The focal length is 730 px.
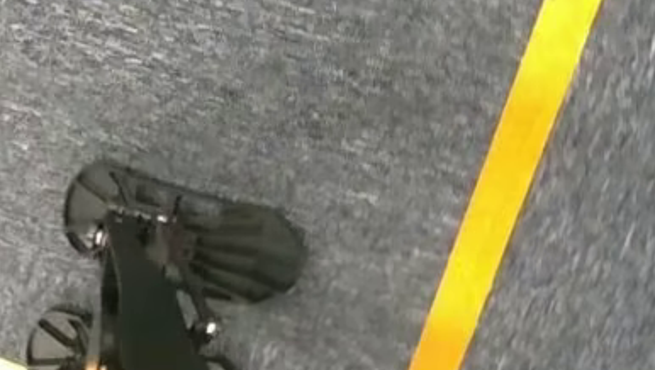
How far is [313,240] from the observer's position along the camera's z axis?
0.348 metres

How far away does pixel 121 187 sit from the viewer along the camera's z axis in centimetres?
34.1

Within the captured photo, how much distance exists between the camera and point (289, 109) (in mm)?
331

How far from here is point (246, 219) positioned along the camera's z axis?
0.344 metres

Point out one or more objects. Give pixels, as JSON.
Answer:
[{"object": "yellow tape square", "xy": [528, 143]}]
